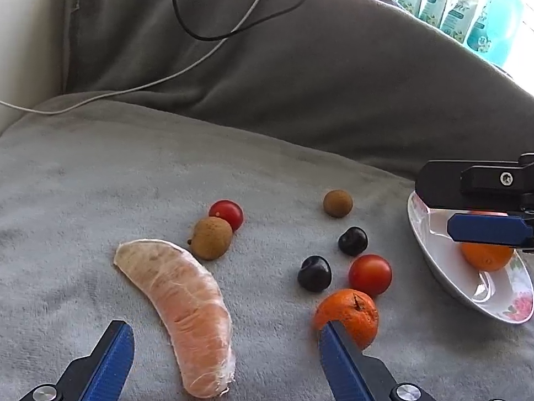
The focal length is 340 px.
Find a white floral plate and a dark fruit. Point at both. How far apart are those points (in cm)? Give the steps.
White floral plate: pixel (501, 295), depth ≈ 25.9 cm
Dark fruit: pixel (314, 275), depth ≈ 22.4 cm
Difference across the image ≈ 22.4 cm
Depth difference = 25.9 - 22.4 = 3.5 cm
Straight-line distance = √(difference across the image² + depth difference²) = √(22.4² + 3.5²) = 22.7 cm
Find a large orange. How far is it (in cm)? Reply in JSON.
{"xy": [351, 307], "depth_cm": 18.8}
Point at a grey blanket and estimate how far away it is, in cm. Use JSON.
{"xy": [5, 288], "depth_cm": 17.3}
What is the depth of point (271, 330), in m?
0.203
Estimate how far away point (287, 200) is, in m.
0.296
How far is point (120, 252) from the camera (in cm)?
20.9
